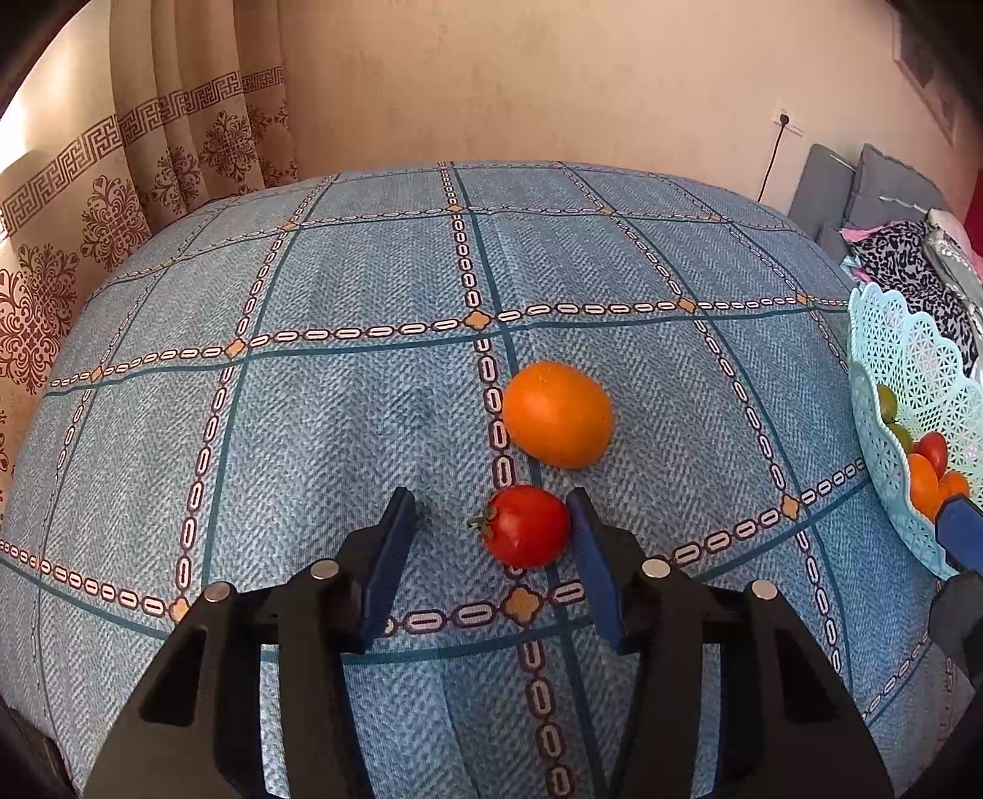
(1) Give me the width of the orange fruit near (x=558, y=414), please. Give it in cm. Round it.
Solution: My estimate is 4 cm.
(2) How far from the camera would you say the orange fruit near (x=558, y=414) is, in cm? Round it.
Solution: Around 12 cm.
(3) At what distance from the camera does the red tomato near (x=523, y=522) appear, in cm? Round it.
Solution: It's about 11 cm away.
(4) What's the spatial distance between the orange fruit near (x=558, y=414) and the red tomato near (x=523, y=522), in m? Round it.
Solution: Somewhere around 0.04 m.
